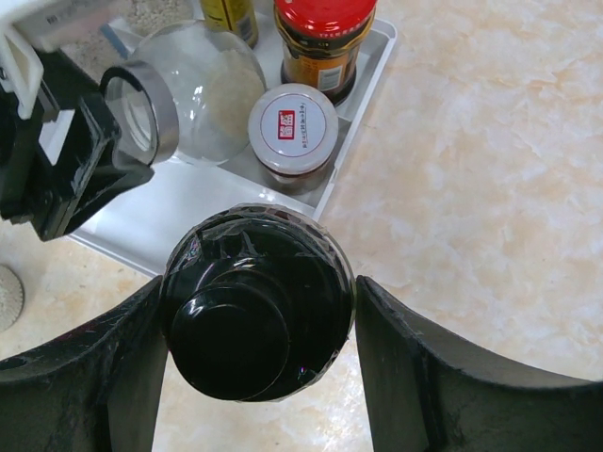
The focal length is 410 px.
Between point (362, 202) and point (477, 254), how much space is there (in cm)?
11.1

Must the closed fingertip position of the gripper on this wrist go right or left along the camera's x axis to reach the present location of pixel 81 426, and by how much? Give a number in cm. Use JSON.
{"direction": "left", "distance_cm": 2.5}

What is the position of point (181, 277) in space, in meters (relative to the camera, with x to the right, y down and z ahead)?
(-0.035, 0.015, 0.117)

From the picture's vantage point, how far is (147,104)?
0.24m

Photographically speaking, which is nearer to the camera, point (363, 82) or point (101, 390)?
point (101, 390)

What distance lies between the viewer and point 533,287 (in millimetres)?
366

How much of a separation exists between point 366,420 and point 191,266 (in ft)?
0.97

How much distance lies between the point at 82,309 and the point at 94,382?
33.2cm

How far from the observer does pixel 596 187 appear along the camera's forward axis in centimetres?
37.7

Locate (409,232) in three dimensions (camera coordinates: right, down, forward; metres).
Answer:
(0.096, 0.006, 0.371)

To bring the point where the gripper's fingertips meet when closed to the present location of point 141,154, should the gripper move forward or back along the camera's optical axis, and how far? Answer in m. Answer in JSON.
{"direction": "forward", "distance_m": 0.103}

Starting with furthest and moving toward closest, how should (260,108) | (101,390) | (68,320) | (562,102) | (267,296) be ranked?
(562,102)
(68,320)
(260,108)
(267,296)
(101,390)

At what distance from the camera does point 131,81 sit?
0.23 meters

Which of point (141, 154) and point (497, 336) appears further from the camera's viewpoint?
point (497, 336)

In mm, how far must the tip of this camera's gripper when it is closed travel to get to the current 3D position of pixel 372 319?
45

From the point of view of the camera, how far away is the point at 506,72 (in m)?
0.39

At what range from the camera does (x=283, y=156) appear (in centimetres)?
27.5

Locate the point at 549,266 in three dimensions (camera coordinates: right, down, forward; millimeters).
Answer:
(218, 36, 369)

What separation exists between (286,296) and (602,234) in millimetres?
376

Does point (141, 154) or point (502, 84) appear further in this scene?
point (502, 84)

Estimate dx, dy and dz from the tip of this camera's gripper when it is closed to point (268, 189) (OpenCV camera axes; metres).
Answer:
(-0.016, -0.054, 0.212)

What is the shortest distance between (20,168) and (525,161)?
389mm

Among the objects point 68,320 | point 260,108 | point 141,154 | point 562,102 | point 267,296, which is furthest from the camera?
point 562,102

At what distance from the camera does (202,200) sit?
36.9cm

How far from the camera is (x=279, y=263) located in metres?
0.12

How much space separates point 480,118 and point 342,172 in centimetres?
13.6

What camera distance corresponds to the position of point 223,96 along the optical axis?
268 millimetres
